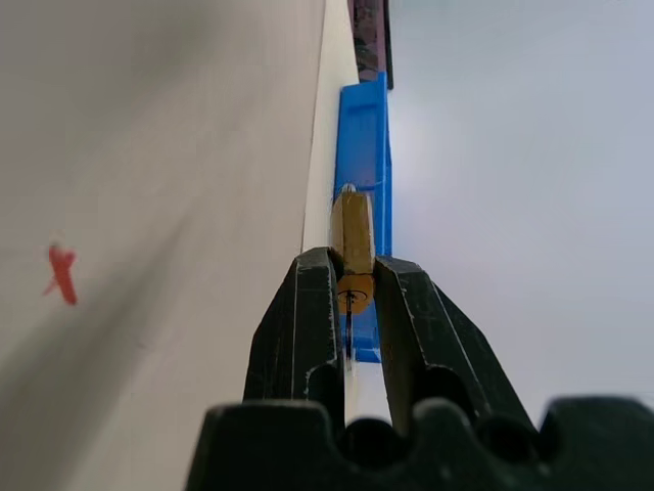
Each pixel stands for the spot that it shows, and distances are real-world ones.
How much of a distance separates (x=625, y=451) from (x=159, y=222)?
0.142 meters

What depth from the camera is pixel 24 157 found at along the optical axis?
98 mm

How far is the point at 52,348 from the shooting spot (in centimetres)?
10.5

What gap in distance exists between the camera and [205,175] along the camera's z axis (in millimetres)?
182

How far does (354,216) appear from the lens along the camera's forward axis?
105 mm

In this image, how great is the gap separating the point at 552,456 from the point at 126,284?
12.3cm

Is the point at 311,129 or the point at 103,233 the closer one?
the point at 103,233

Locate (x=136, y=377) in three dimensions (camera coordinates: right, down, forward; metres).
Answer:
(-0.063, 0.045, 0.134)

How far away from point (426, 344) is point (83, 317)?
0.099 meters

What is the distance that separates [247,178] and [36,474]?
0.165 m

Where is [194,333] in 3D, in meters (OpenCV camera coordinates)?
(-0.054, 0.038, 0.169)

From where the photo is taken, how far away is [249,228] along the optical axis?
0.754 ft

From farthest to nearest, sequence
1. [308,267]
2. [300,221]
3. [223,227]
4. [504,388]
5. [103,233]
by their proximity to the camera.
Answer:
[300,221] > [223,227] > [103,233] > [308,267] > [504,388]

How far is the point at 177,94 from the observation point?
160 mm

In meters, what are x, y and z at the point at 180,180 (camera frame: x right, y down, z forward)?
(-0.057, -0.025, 0.161)

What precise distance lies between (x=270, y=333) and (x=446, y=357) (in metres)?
0.029

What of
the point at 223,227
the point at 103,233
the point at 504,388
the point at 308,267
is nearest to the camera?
the point at 504,388

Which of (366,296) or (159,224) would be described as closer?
(366,296)

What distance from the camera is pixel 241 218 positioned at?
0.723ft

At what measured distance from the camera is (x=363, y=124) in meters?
0.504

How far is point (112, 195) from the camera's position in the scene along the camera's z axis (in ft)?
0.410

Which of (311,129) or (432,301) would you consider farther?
(311,129)
